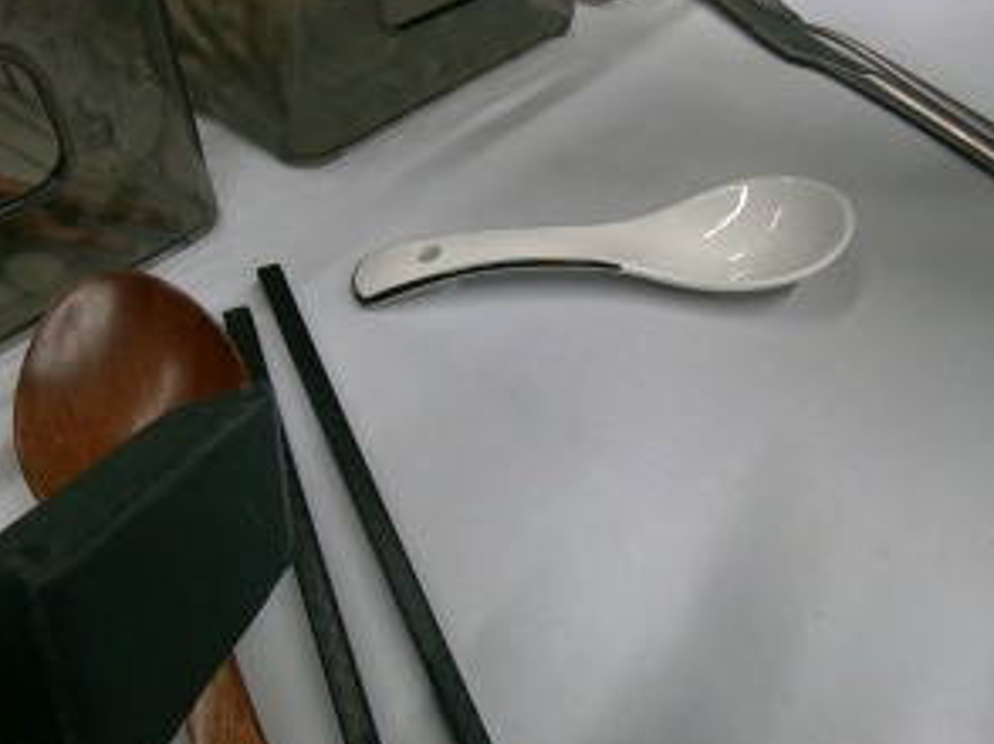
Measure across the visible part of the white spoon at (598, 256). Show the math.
Physical size ~ 13.3 cm
Edges: (357, 291), (849, 221)
Apparent size = sqrt((849 - 357)**2 + (291 - 221)**2) = 497 px
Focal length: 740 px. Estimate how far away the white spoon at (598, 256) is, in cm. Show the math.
Distance = focal length * physical size / apparent size = 740 * 13.3 / 497 = 19.8 cm
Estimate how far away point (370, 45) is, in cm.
21.5
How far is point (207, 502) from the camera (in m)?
0.068
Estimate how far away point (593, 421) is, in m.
0.173
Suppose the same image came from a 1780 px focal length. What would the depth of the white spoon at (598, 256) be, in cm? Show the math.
Distance = focal length * physical size / apparent size = 1780 * 13.3 / 497 = 47.6 cm
